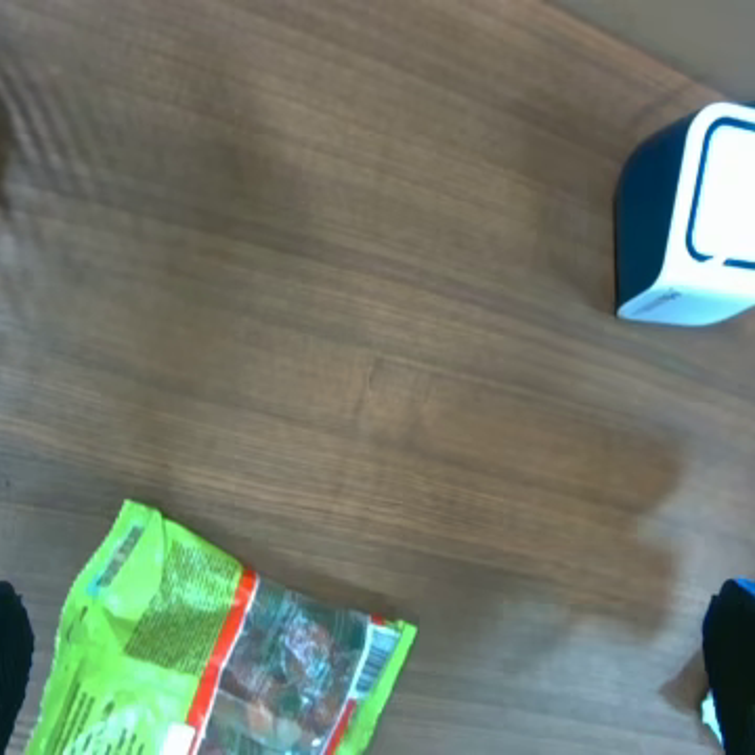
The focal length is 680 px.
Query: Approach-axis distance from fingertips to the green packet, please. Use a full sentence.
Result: Counting only the direction the gripper points, the green packet is ahead of the jaw tips by 155 mm.
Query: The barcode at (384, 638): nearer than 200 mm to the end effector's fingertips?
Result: nope
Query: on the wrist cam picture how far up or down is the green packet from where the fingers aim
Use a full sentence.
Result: In the gripper's frame, the green packet's up/down displacement from the approach line is 189 mm down.
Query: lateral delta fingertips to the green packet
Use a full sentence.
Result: The side offset from the fingertips to the green packet works out to 76 mm left.
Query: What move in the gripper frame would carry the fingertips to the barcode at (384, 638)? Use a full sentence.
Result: The gripper should go 7 mm right, 208 mm down and 191 mm forward.
